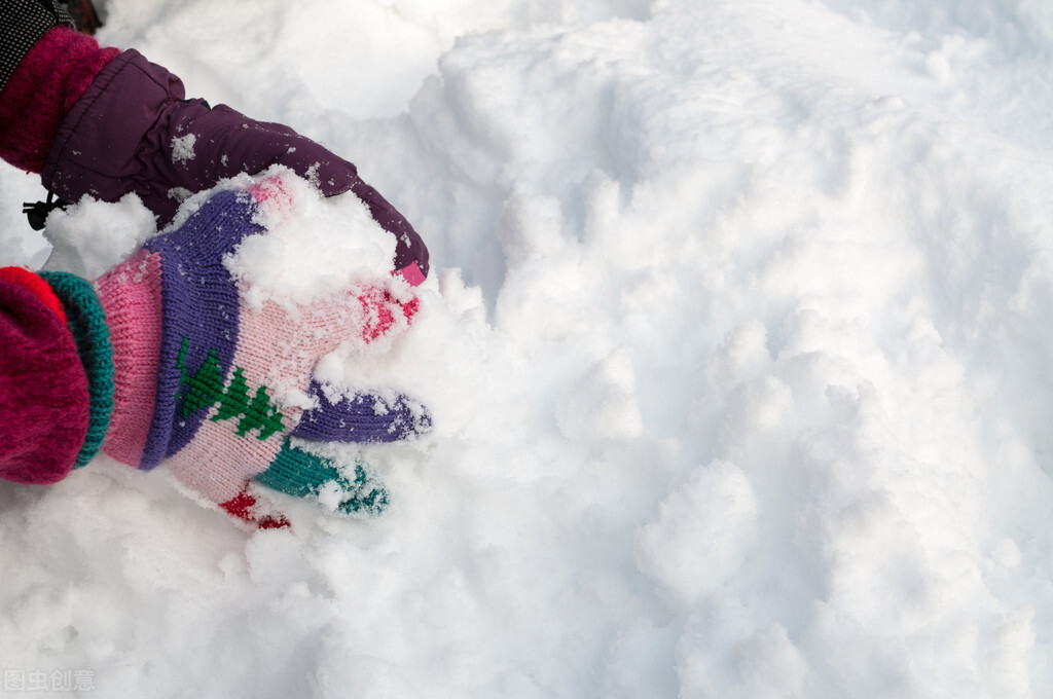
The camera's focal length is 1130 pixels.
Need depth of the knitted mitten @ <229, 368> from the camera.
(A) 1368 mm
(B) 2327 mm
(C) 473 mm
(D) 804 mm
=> (C) 473 mm
